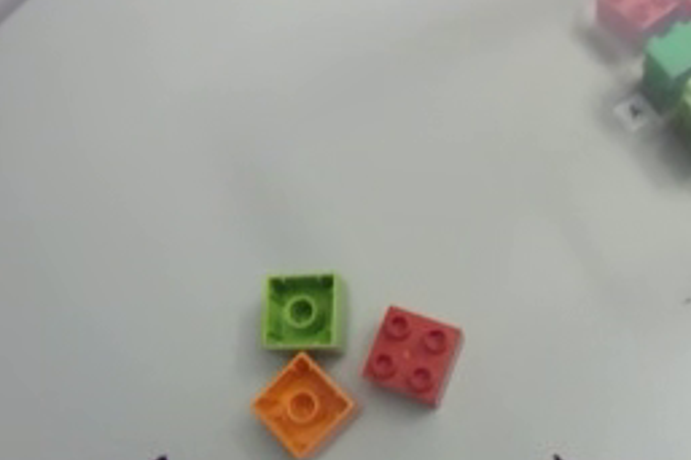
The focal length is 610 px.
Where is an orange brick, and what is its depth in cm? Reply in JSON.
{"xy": [305, 407], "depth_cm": 25.2}
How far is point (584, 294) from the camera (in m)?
0.249
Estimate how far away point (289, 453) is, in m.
0.264
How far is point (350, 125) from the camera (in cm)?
29.2
